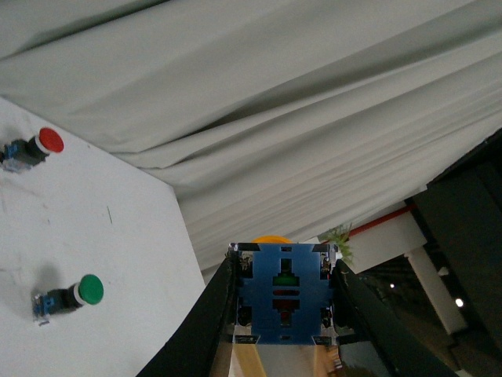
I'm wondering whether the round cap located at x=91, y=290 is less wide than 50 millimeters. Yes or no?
Yes
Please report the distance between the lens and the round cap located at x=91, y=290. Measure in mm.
Judging by eye, the round cap located at x=91, y=290 is 381 millimeters from the camera.
